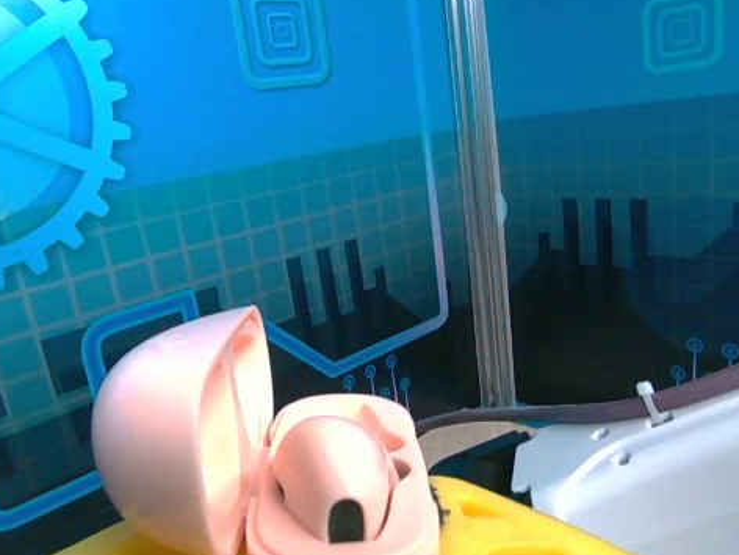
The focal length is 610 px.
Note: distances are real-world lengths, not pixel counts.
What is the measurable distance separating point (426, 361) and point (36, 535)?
0.509 m

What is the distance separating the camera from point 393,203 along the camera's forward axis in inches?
30.52

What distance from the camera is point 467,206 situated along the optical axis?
86.1 centimetres

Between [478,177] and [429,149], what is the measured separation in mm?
84

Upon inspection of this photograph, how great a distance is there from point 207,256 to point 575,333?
500 millimetres

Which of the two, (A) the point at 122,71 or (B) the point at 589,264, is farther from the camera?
(B) the point at 589,264

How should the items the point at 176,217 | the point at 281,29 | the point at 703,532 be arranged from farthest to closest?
1. the point at 281,29
2. the point at 176,217
3. the point at 703,532

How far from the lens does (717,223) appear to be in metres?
0.664

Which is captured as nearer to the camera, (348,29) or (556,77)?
(348,29)

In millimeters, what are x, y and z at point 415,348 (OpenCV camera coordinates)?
(62, 96, 827)

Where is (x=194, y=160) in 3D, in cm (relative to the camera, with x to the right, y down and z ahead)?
(-17.1, -11.4, 59.1)

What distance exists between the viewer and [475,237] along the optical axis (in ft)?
2.854

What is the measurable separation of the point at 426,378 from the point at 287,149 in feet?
1.229

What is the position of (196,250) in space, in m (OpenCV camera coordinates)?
(-0.172, -0.027, 0.600)

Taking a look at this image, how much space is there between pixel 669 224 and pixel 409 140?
1.049 ft

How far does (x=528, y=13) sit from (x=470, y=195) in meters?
0.237

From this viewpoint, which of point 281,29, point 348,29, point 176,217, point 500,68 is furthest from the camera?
point 500,68

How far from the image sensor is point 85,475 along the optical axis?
0.540 m

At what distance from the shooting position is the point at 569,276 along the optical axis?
2.663 feet

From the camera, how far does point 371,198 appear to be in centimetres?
75.0

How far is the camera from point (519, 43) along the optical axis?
776 millimetres

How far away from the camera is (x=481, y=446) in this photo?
0.274m

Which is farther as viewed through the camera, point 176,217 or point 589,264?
point 589,264
